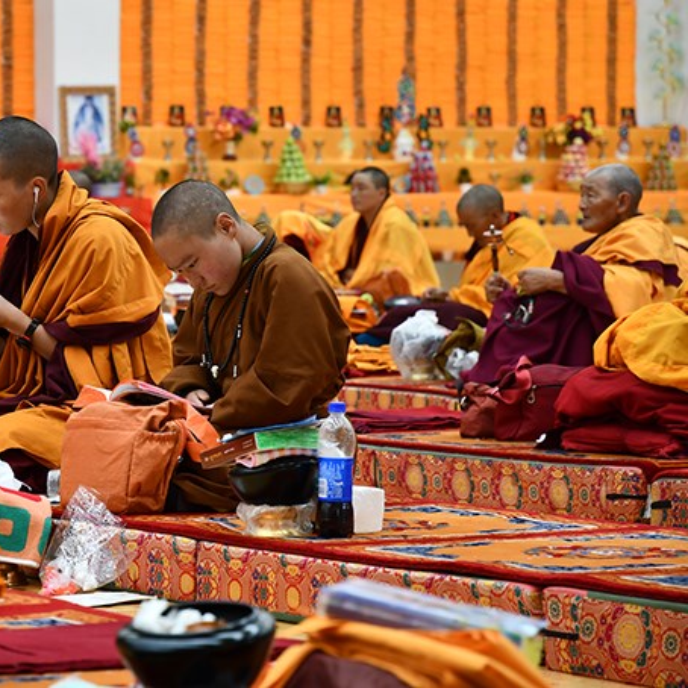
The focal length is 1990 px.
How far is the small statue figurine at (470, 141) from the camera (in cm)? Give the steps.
Edges: (467, 126), (472, 160)
Real span: about 30.9 cm
Span in pixels = sqrt((472 - 467)^2 + (160 - 126)^2) = 34 px
Distance = focal length * real span / span in pixels = 1990 * 30.9 / 34 = 1808.6 cm
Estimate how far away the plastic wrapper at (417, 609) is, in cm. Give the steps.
Edges: (319, 593), (543, 629)
Real span: about 31.0 cm
Span in pixels = sqrt((543 - 319)^2 + (629 - 593)^2) = 227 px
Distance = focal length * real span / span in pixels = 1990 * 31.0 / 227 = 271.8 cm
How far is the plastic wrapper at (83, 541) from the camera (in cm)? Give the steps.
Edges: (83, 487), (83, 592)
Real span: about 27.5 cm
Span in pixels = 592 - 487 = 105 px
Distance = focal length * real span / span in pixels = 1990 * 27.5 / 105 = 521.2 cm
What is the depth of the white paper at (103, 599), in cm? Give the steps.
Edges: (53, 597), (153, 597)
Real span: about 25.3 cm
Span in pixels = 153 - 53 = 100 px
Distance = focal length * real span / span in pixels = 1990 * 25.3 / 100 = 503.5 cm
